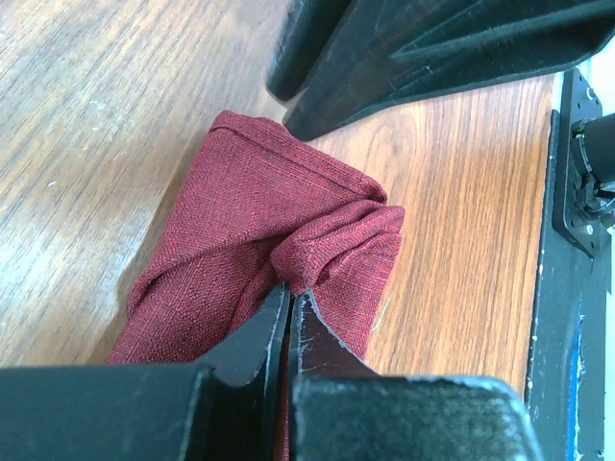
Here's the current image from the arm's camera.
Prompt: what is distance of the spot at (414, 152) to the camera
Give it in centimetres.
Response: Maybe 23.2cm.

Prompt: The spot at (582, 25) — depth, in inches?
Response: That's 3.5in.

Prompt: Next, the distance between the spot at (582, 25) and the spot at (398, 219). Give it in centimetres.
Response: Roughly 10.1cm.

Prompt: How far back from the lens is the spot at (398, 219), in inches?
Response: 6.9in from the camera.

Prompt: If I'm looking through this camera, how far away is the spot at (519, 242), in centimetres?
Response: The camera is 29.0cm from the spot at (519, 242).

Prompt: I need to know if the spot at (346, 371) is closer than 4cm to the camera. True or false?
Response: false

